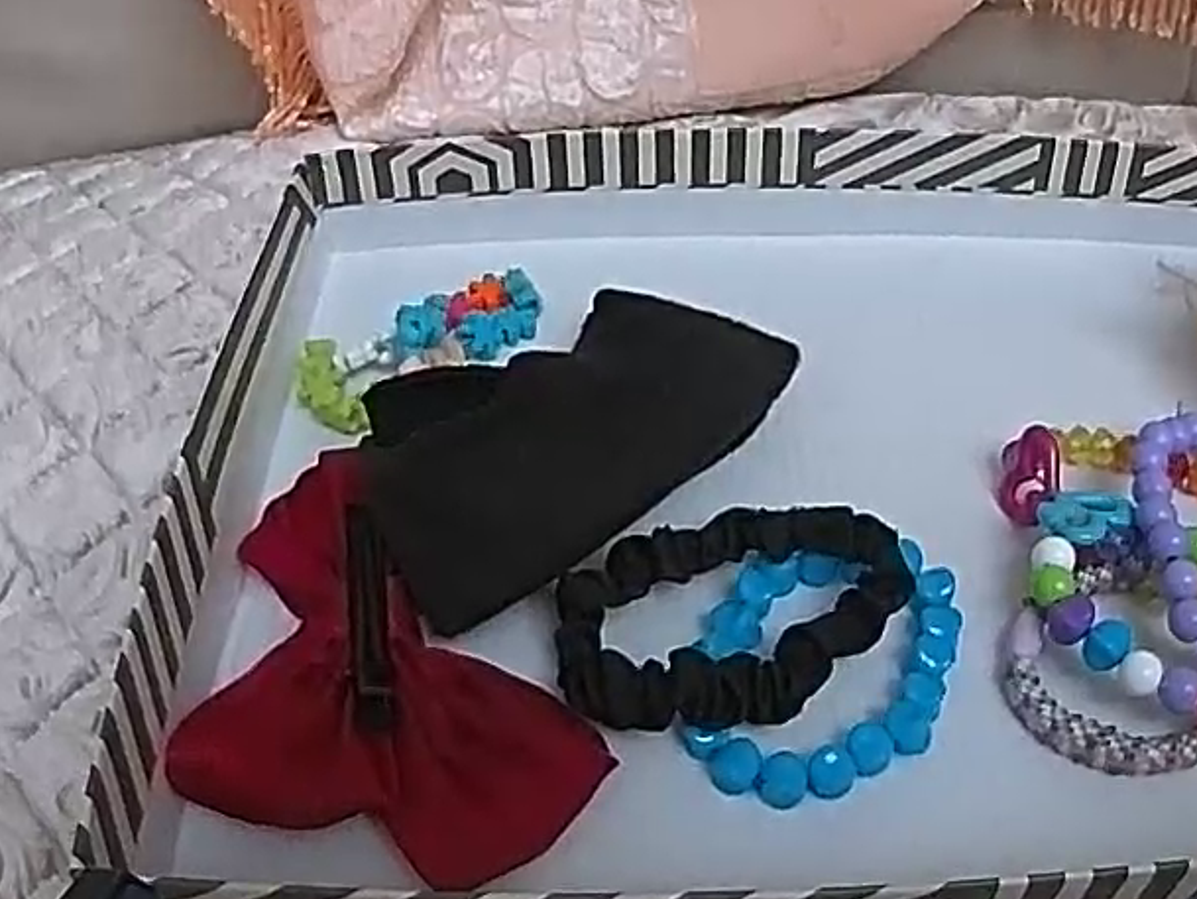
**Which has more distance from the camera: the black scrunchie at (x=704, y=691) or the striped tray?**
the striped tray

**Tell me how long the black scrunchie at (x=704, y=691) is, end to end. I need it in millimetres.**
around 69 mm

